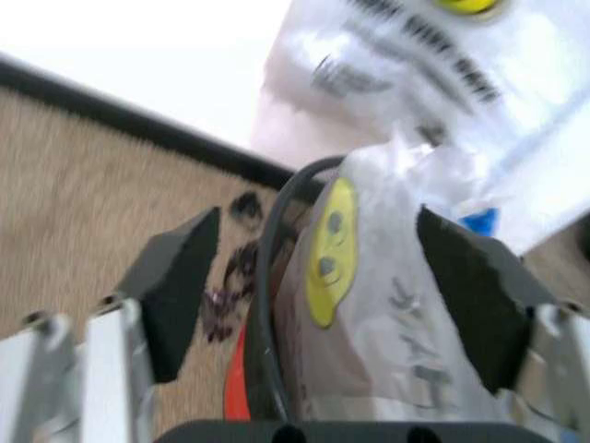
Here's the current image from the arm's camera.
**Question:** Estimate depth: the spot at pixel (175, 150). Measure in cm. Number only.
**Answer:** 52.7

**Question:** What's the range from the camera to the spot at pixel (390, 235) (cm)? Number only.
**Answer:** 24.4

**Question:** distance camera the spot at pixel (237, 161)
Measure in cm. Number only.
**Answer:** 54.3

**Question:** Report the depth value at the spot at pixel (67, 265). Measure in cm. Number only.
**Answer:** 40.1

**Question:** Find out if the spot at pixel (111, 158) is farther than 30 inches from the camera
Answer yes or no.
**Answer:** No.

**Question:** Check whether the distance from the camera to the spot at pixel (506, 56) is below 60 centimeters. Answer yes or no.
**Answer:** Yes.

